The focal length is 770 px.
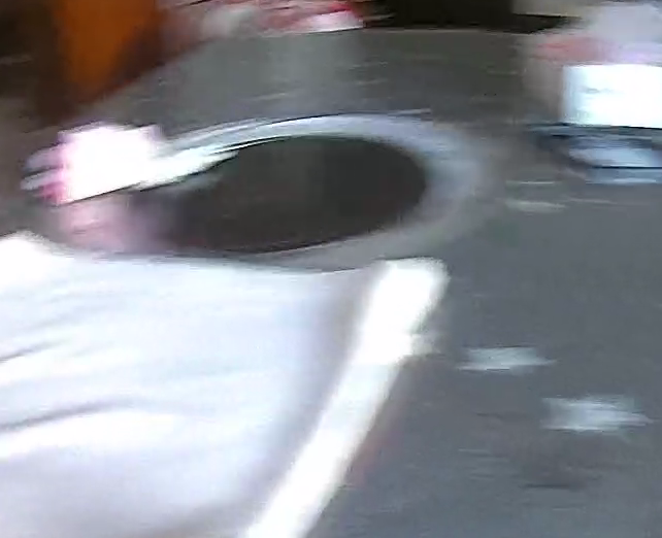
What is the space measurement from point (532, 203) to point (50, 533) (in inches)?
13.73

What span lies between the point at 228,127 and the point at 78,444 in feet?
1.460

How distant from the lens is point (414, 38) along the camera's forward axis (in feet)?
3.224

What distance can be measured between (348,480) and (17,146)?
3.516 meters

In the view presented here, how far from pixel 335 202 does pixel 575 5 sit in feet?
13.572

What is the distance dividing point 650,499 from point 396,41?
0.824 meters

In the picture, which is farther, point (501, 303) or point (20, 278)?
point (20, 278)

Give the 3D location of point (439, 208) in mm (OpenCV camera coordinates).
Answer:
(68, -39, 485)

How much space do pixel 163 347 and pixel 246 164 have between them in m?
0.274

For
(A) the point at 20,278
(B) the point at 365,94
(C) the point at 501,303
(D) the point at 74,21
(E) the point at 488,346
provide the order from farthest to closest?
(D) the point at 74,21 > (B) the point at 365,94 > (A) the point at 20,278 > (C) the point at 501,303 > (E) the point at 488,346

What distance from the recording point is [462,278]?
39.4 cm

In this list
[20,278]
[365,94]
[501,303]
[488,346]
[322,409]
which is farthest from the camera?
[365,94]

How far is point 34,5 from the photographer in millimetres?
3279

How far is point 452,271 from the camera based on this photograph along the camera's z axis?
1.326ft

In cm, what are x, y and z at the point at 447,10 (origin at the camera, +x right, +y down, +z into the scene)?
(66.1, -159.0, 443.7)

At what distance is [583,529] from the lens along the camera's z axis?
236 mm

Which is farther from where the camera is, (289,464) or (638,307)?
(638,307)

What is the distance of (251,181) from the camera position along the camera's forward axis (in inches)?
22.28

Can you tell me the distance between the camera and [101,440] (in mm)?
297

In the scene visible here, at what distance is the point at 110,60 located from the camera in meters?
3.602

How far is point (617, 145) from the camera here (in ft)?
1.833

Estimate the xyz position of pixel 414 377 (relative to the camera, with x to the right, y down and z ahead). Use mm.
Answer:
(35, 46, 322)

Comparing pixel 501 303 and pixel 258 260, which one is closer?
pixel 501 303
